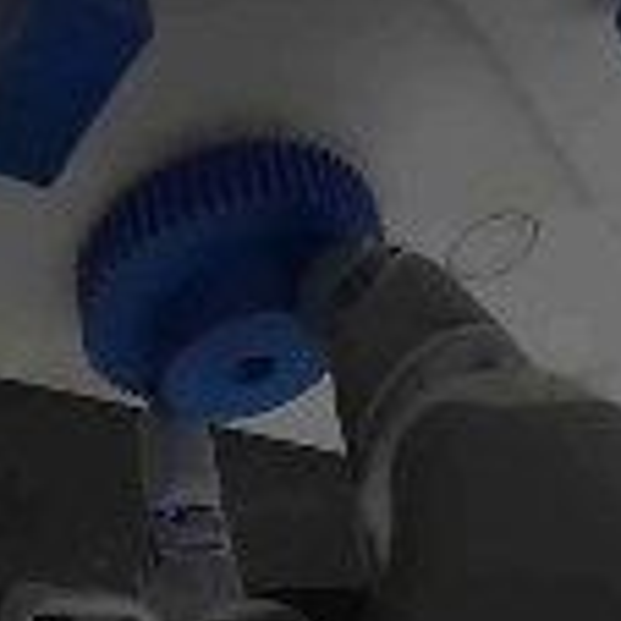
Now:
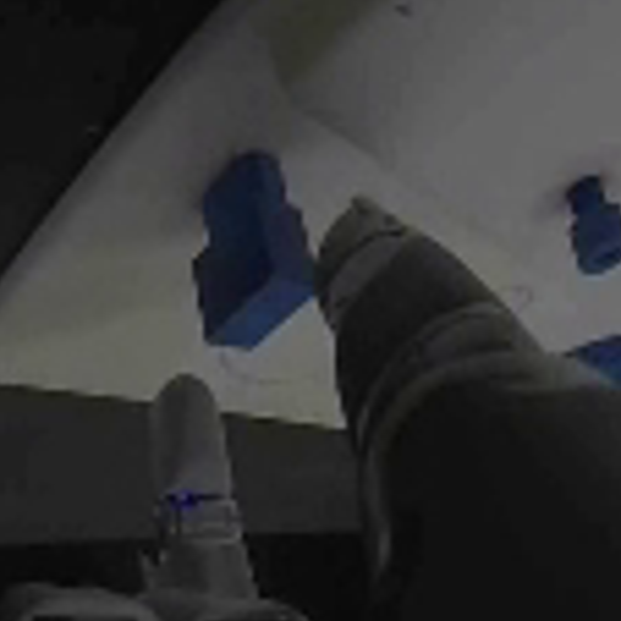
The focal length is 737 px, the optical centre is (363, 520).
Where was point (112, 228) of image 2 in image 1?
out of view
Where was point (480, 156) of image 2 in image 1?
out of view
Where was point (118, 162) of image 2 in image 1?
out of view
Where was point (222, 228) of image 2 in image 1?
out of view
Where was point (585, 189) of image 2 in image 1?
out of view
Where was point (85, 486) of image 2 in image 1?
out of view
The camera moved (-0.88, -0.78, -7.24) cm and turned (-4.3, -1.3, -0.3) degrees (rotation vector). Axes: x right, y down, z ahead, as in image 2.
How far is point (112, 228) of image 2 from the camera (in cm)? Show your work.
Match in image 1: out of view, so can't triangulate
Depth ≈ 14.4 cm
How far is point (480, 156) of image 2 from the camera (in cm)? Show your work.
Match in image 1: out of view, so can't triangulate
Depth ≈ 13.4 cm
